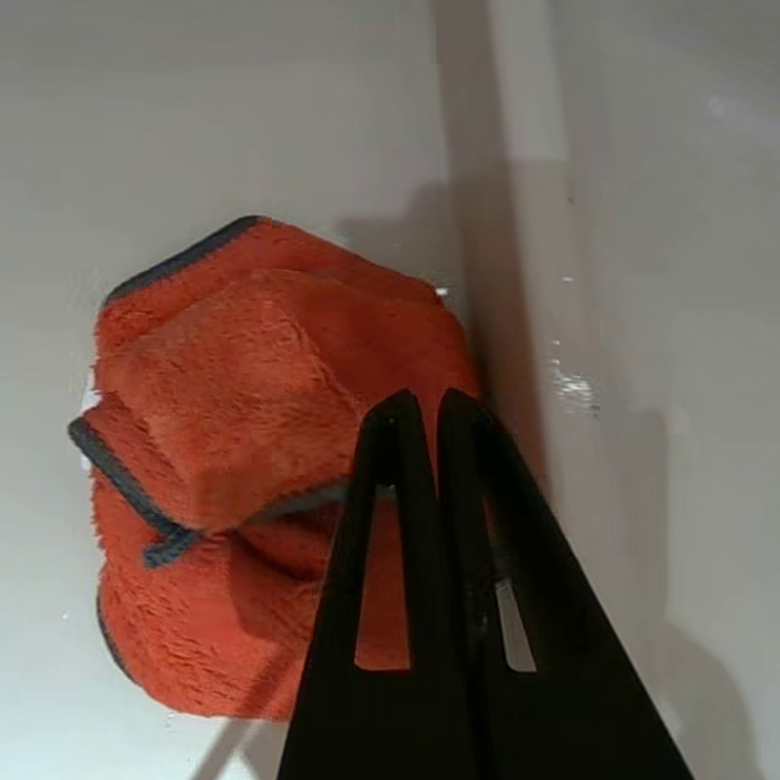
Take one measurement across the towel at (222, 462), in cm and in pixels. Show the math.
Physical span: about 12.8 cm
Opposite edges: (112, 652), (347, 250)
Span in pixels = sqrt((347 - 112)^2 + (652 - 250)^2) = 466 px
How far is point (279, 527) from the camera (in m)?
0.206
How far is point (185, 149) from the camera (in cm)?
26.1
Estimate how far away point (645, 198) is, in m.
0.287
